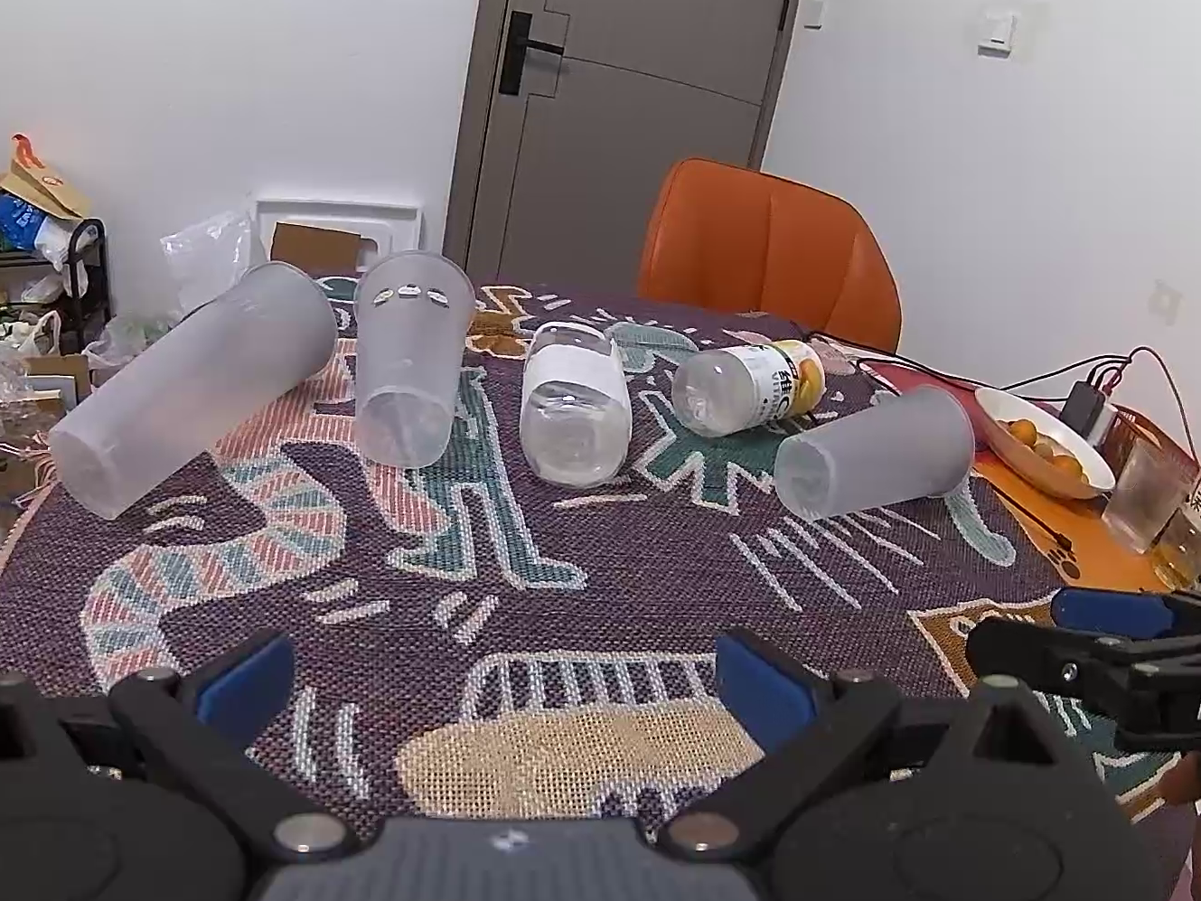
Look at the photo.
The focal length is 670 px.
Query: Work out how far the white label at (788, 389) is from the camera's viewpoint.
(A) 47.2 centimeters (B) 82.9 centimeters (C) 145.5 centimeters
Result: (A)
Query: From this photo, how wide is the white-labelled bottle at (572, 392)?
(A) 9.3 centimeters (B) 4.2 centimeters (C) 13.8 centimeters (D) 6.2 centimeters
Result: (D)
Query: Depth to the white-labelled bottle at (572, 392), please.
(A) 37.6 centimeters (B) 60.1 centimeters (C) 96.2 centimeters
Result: (A)
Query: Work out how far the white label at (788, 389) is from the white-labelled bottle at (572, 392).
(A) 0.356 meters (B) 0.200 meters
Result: (B)
